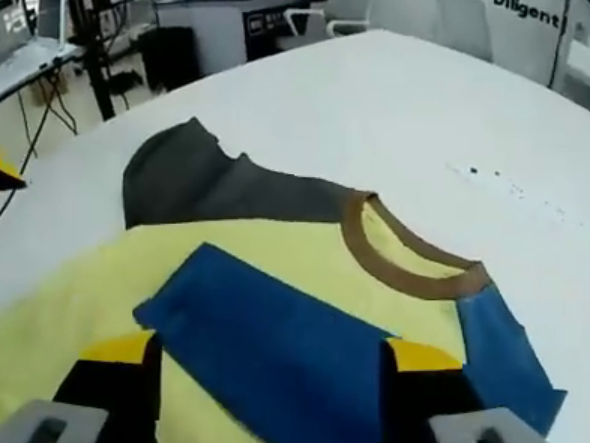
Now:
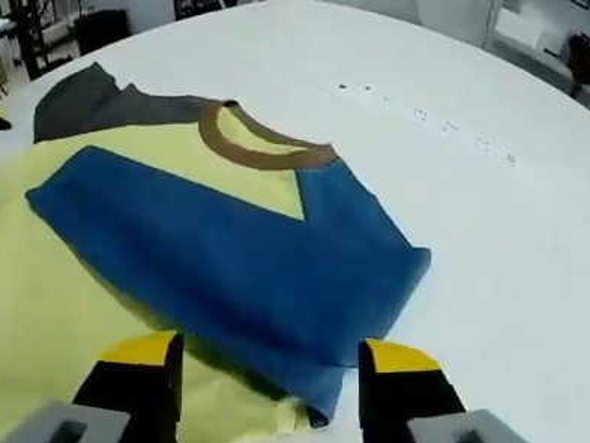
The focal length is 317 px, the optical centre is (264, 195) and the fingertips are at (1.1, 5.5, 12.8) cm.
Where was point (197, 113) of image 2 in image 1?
[337, 210]
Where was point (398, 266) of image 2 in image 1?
[542, 410]
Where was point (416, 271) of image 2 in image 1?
[552, 413]
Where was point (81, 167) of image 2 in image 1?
[204, 278]
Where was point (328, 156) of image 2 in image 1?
[481, 279]
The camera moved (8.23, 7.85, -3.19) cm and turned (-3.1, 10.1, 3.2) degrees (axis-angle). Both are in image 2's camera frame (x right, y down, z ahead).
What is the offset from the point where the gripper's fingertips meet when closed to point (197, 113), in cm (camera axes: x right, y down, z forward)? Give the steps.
In image 1: (337, 210)
Lens distortion: small
Without the rotation = (337, 210) rotated by (3.1, -10.1, -3.2) degrees = (280, 190)
Disparity in x = 280 − 197 = 83 px
Pixels from centre = 280 − 264 = 16 px
Depth = (focal length × move right − pixels from centre × move ahead) ÷ disparity = (317 × 8.23 − 16 × (-3.19)) ÷ 83 = (2608.91 − (-51.04)) ÷ 83 = 2659.95 ÷ 83 = 32.0 cm
Right of the camera ≈ -7.0 cm
Down from the camera ≈ -8.6 cm
Offset = (right, down, depth) − fingertips = (-7.0, -8.6, 32.0) − (1.1, 5.5, 12.8) = (-8.1, -14.1, 19.2) cm
If I closed now, would that point be between the fingertips? no
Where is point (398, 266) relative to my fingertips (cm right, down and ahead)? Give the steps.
In image 1: (542, 410)
Lens distortion: too large to triangulate
Estimated depth ≈ 17.5 cm
Right of the camera ≈ 8.1 cm
Down from the camera ≈ 4.3 cm
Offset = (right, down, depth) − fingertips = (8.1, 4.3, 17.5) − (1.1, 5.5, 12.8) = (7.0, -1.2, 4.7) cm
If I closed now, would that point be between the fingertips? no
